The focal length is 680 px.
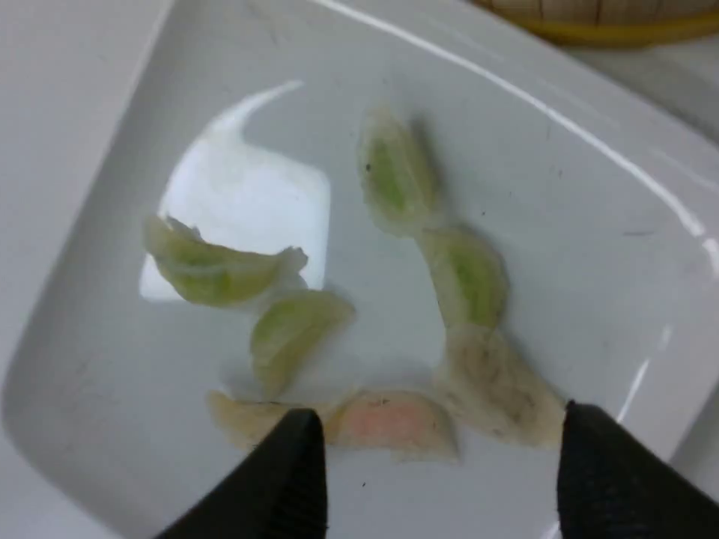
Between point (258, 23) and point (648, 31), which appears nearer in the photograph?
point (648, 31)

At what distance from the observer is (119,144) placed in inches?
10.99

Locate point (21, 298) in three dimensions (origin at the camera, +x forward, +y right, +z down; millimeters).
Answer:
(312, -147, 13)

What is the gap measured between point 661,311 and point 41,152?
26.2cm

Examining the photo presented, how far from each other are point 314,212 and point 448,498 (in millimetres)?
120

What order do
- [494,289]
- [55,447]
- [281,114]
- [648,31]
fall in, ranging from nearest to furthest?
[648,31] < [494,289] < [281,114] < [55,447]

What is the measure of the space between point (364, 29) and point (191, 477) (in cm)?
18.9

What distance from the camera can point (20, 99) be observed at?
31.1cm

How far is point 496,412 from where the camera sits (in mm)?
245

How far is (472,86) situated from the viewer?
0.242m

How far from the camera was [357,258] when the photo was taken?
26.2cm

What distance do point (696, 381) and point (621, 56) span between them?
0.115 m

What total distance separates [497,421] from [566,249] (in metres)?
0.068

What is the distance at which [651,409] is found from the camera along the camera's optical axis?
0.225m

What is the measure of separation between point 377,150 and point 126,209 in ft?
0.363

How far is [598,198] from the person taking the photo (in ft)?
0.764

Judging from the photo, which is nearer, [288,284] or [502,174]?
[502,174]

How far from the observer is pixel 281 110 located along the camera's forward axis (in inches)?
10.57

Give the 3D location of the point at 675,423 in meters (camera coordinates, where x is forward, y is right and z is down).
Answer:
(0.218, 0.105, 0.051)

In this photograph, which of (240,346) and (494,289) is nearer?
(494,289)

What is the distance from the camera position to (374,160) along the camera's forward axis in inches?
9.82

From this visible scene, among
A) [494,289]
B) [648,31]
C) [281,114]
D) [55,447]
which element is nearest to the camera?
[648,31]

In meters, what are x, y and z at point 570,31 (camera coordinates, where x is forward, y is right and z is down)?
(0.218, 0.069, -0.077)
